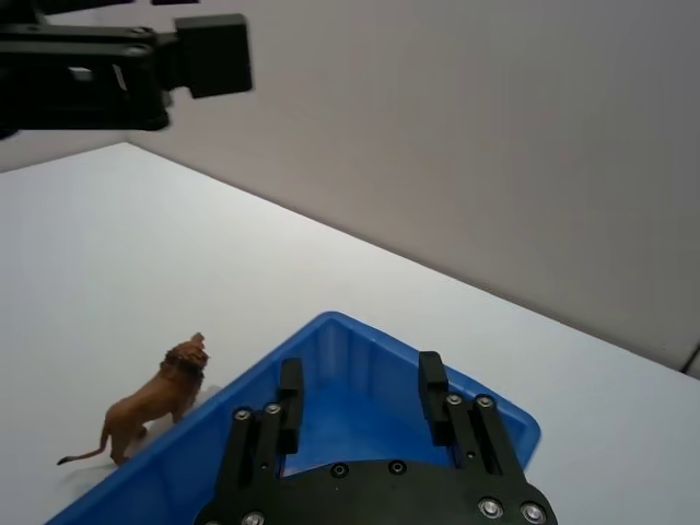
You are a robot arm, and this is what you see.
The camera depth at the point at (444, 339) is 43.2 cm.
The camera's distance to the lion doll @ (154, 410) comes out to 30.9 cm.
The distance from the camera to the point at (304, 241) is 57.0 cm.
From the point at (444, 339) to the box @ (361, 329) it is 13.0 cm.
The box @ (361, 329) sits 33.8 cm from the camera.
The distance from the lion doll @ (154, 410) to the point at (304, 241) is 30.5 cm.
The point at (597, 209) appears at a camera distance of 39.6 cm.
